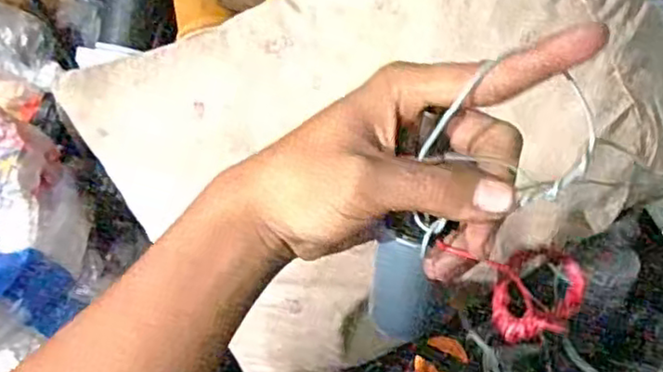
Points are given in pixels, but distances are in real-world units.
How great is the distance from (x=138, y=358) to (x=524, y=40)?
421mm

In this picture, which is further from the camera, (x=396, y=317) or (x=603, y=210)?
(x=396, y=317)

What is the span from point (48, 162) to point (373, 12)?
37.6cm

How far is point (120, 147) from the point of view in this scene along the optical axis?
646mm

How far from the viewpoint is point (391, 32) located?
0.576m

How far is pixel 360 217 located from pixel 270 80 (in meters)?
0.359

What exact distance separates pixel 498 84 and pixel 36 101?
733 millimetres

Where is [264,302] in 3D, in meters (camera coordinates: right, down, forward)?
(-0.061, 0.107, 0.622)

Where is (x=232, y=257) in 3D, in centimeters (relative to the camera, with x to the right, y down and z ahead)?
(-4.4, 3.2, 30.2)

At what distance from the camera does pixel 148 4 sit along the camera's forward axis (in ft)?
2.604

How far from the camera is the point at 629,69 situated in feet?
1.954

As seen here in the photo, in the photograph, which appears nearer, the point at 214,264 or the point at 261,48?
the point at 214,264

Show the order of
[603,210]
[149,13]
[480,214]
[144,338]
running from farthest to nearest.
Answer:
[149,13], [603,210], [144,338], [480,214]

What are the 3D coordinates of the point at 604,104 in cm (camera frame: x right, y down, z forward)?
(23.8, -7.1, 57.1)

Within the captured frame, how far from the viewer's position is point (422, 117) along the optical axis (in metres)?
0.281

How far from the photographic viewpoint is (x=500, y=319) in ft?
1.091

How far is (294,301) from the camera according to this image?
622 mm

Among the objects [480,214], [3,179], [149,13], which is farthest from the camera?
[149,13]

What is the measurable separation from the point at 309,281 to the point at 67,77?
302 millimetres

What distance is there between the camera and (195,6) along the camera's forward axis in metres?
0.752

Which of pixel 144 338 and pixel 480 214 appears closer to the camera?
pixel 480 214

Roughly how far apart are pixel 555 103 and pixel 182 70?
0.339m

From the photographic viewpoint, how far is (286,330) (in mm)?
630
